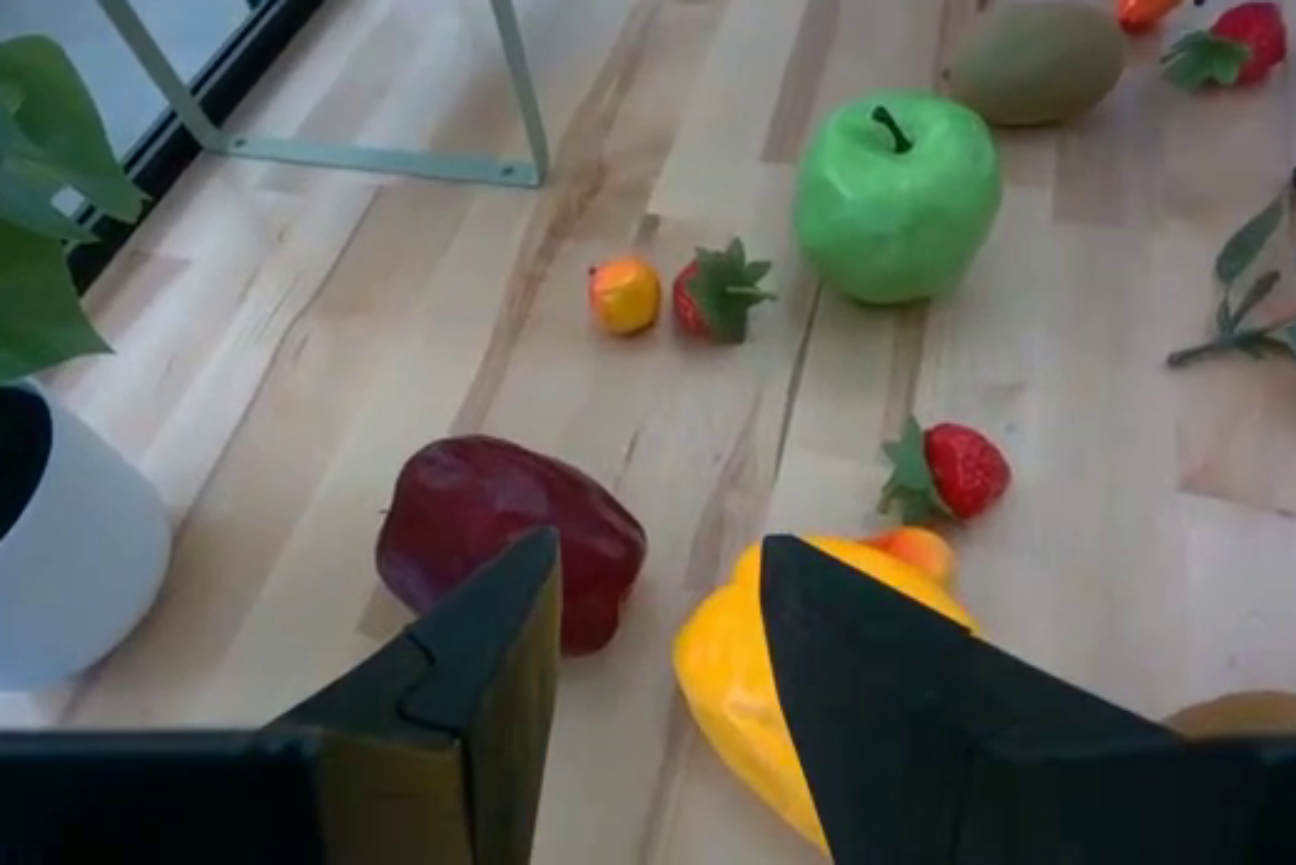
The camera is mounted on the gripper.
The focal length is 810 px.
Q1. Between the green apple at (898,175) and the maroon fruit at (484,489), how far is it? No need to be exact.
A1. 7 in

Q2. Let's figure out how wide the green apple is. No need to be exact.
A2. Around 3 in across.

Q3. what is distance of the maroon fruit to the camera
No need to be exact.
A3. Its depth is about 10 in.

Q4. Which lies at a shorter distance from the camera: the yellow pepper or the green apple?
A4. The yellow pepper sits closer.

